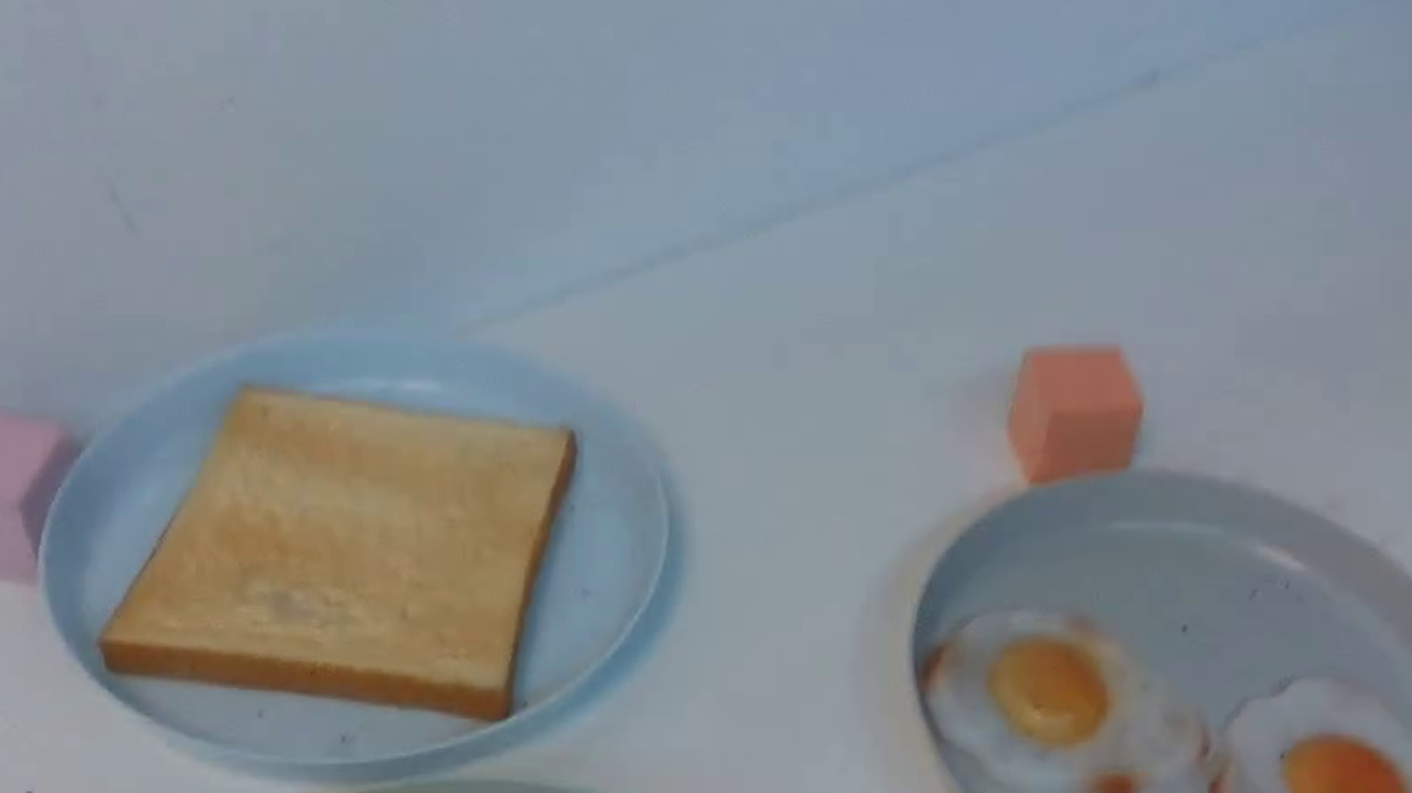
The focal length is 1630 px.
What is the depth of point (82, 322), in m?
0.511
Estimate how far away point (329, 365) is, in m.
0.558
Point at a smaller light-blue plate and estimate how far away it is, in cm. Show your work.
Pixel: (275, 734)
Endpoints: (42, 559), (670, 559)
Span in pixels = 670 - 42 = 628 px
True span ≈ 18.8 cm
Distance from the camera = focal length · true span / span in pixels = 1630 · 18.8 / 628 = 48.8 cm
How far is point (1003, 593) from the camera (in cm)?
53.8
